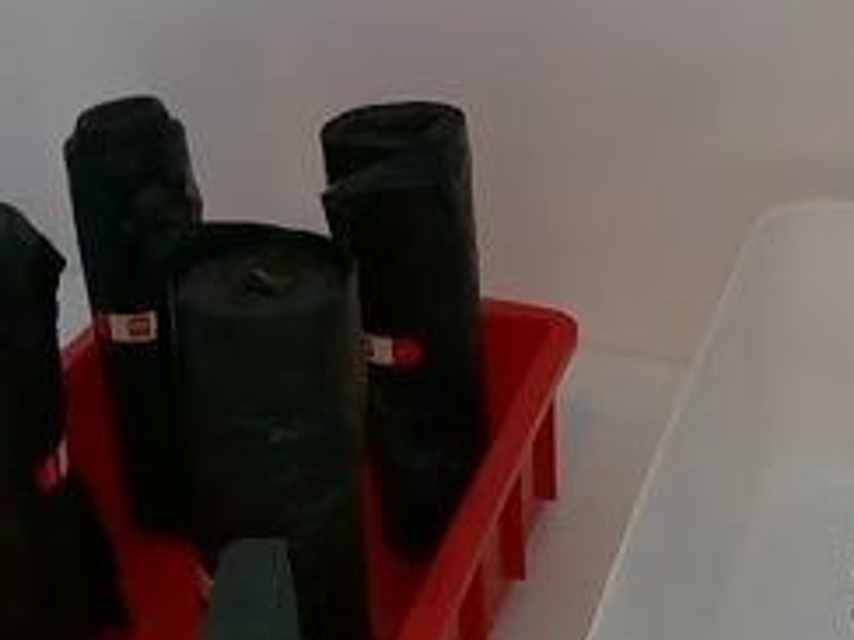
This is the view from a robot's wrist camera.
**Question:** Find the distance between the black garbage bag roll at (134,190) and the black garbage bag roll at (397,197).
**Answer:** approx. 9.1 cm

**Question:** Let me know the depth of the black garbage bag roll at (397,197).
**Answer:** approx. 42.7 cm

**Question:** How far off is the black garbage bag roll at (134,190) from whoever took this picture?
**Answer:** approx. 44.9 cm

